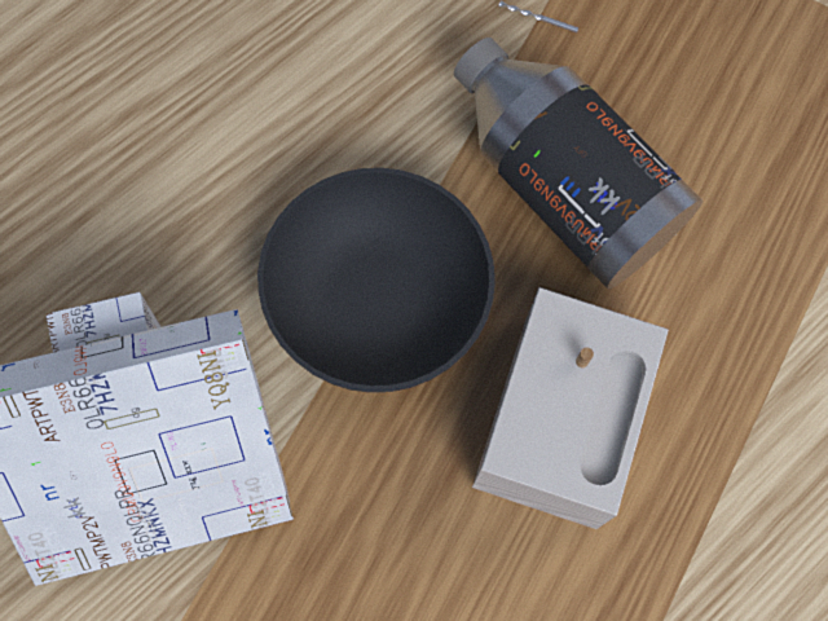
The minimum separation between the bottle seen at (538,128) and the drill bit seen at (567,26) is 2.1 in.
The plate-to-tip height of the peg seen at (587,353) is 0.6 in.
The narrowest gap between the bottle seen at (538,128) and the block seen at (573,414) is 0.8 in.
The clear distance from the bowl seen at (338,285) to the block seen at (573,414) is 0.8 in.
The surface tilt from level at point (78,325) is 0 degrees.
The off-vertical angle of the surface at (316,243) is 50 degrees.
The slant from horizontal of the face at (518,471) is 0 degrees.
